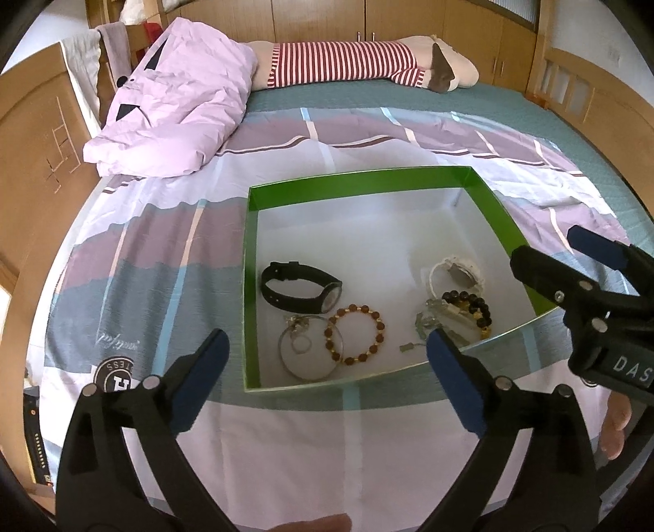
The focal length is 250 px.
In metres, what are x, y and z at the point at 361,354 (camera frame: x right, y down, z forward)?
(0.032, 0.087, 0.222)

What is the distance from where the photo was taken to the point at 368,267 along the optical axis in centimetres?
27.9

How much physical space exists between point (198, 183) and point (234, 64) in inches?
15.88

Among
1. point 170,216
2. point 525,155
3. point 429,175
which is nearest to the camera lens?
point 429,175

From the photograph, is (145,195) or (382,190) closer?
(382,190)

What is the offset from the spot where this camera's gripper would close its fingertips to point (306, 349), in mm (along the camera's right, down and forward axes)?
(-19, 49, 98)

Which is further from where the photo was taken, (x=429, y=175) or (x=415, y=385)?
(x=429, y=175)

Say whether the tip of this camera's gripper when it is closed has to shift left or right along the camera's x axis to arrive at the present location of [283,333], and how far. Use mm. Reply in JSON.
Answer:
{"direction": "left", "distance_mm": 42}

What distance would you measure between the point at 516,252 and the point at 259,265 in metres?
0.231

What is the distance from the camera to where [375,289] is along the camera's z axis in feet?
0.864

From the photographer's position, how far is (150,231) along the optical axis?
0.328m

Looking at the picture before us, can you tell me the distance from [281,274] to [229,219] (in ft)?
0.464

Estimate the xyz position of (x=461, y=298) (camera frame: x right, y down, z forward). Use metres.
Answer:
(0.130, 0.036, 0.218)

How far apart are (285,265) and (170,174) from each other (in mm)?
335

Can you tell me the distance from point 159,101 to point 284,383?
0.563 meters

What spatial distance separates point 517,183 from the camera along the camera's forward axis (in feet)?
1.215

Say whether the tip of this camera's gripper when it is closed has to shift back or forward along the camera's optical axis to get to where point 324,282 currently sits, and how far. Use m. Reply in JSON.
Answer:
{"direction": "forward", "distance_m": 0.125}

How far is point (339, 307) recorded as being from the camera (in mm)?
253

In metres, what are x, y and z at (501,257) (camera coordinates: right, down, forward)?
(0.206, -0.004, 0.246)

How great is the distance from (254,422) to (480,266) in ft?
0.998

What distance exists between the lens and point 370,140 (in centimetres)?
43.0

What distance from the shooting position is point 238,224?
32.8cm

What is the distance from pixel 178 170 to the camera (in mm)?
388

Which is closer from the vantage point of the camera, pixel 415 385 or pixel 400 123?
pixel 415 385

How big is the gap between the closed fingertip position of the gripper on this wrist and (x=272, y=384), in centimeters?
12.3

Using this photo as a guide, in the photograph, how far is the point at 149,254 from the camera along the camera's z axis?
0.985 ft

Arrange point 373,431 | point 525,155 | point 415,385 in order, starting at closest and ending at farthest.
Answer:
point 373,431 < point 415,385 < point 525,155
